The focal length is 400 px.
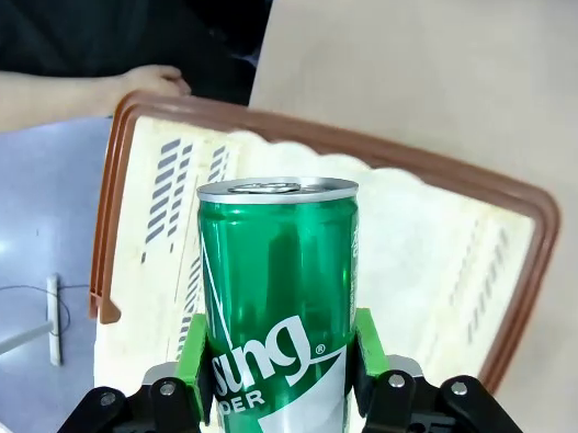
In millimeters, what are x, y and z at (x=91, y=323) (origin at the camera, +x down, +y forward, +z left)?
(492, 1632, 908)

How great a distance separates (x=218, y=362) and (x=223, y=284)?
28 millimetres

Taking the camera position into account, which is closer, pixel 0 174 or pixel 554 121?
pixel 554 121

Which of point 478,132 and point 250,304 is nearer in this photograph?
point 250,304

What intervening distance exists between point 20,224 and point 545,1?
7.040 ft

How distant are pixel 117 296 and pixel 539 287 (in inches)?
10.16

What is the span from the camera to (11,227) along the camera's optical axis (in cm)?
171.5

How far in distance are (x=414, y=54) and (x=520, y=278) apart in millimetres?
269

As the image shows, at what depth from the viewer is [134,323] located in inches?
11.23

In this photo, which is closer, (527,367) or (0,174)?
(527,367)

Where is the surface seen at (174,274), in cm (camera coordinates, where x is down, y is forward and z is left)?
(5.1, 33.6, 10.0)

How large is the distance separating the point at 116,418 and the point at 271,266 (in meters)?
0.06

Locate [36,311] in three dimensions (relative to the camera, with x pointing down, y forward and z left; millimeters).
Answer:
(487, 1727, 1301)

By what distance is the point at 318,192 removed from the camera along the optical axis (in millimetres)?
108

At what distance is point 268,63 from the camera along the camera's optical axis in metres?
0.40

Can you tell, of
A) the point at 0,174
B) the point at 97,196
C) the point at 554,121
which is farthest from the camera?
the point at 0,174

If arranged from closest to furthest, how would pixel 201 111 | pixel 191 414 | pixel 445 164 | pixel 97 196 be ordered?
pixel 191 414 < pixel 445 164 < pixel 201 111 < pixel 97 196

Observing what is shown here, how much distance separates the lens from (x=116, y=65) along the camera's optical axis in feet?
1.58

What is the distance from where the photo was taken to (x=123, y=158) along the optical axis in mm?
225

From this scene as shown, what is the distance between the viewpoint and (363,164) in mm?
187

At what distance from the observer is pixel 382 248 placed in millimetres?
388

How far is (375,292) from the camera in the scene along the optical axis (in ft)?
1.29

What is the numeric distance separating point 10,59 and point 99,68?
0.13 meters
